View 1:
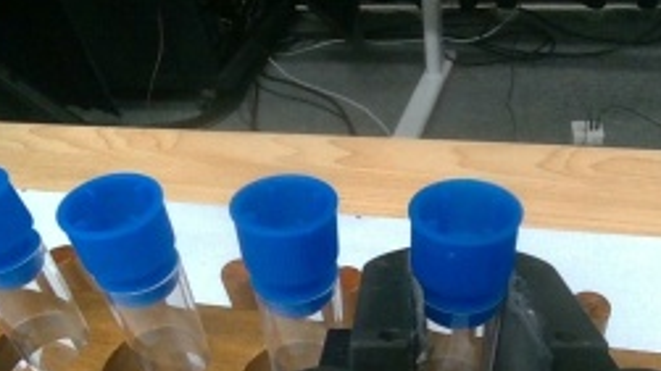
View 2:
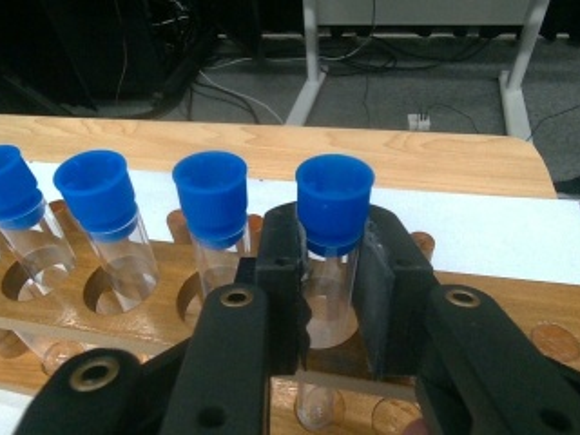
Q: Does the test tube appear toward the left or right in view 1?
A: Left
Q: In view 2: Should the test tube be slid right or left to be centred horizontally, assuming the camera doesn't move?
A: Right
